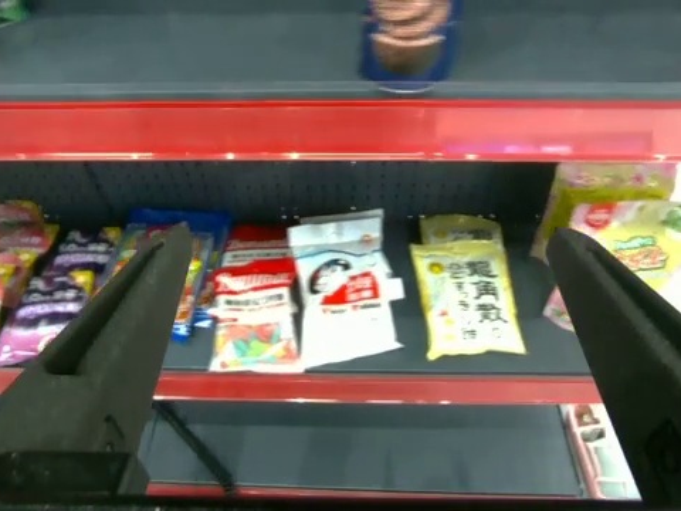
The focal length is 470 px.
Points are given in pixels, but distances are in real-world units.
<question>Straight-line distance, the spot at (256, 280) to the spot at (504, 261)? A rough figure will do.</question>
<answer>38 centimeters</answer>
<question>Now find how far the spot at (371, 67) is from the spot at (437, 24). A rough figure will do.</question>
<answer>5 centimeters</answer>
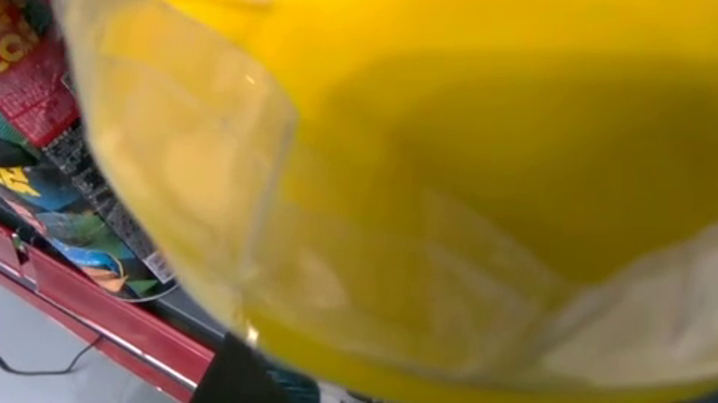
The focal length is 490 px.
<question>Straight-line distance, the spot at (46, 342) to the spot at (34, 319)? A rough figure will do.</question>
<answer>7 centimeters</answer>
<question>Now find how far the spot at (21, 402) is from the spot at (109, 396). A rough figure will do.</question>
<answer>21 centimeters</answer>
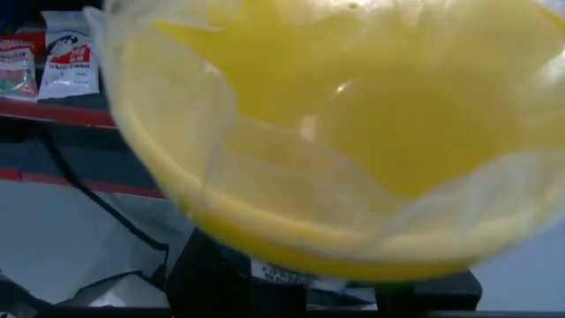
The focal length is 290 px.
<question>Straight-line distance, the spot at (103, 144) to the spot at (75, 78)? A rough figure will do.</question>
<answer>46 centimeters</answer>
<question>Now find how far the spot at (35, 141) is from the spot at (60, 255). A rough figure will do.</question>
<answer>42 centimeters</answer>
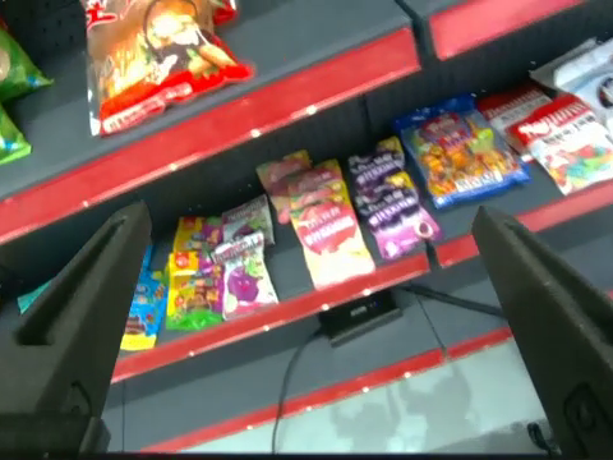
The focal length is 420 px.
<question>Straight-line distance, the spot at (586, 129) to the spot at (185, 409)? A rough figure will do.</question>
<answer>106 centimeters</answer>
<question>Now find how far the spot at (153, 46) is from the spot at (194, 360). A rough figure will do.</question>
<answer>92 centimeters</answer>
